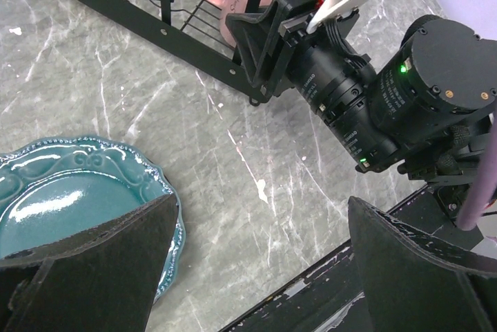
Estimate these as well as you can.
The teal plate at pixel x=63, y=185 is at a depth of 304 mm.
Centering the tool tip on the teal plate calls for a sideways translation of 211 mm left.
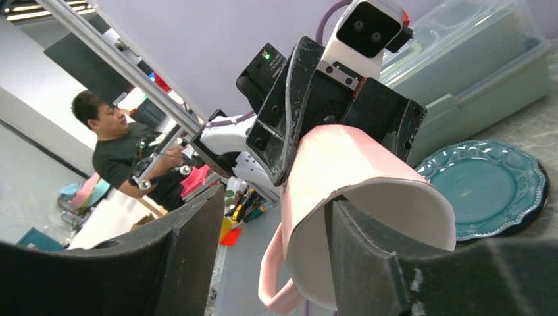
The pink mug is at a depth of 135 mm.
Centering the tool tip on the pink handle at pixel x=281, y=301 calls for a sideways translation of 5 mm right.
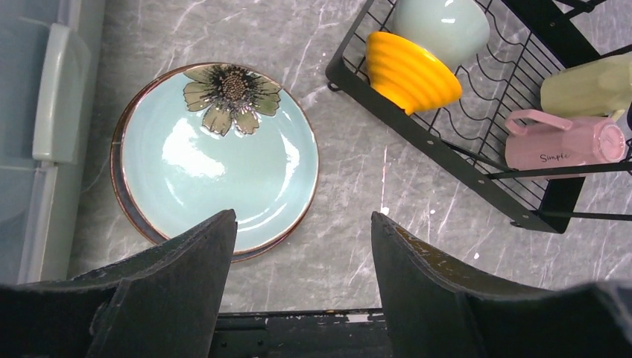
The pink mug is at a depth of 390 mm.
Centering the tool tip on the pink handle calls for a sideways translation of 294 mm right.
